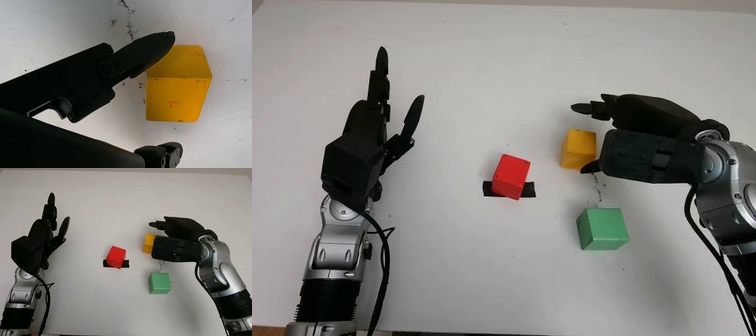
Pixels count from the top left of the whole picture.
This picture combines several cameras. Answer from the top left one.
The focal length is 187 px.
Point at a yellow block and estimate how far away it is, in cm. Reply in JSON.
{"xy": [177, 83], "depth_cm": 13.6}
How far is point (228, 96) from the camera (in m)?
0.203
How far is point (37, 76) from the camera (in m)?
0.075
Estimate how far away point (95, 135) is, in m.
0.283
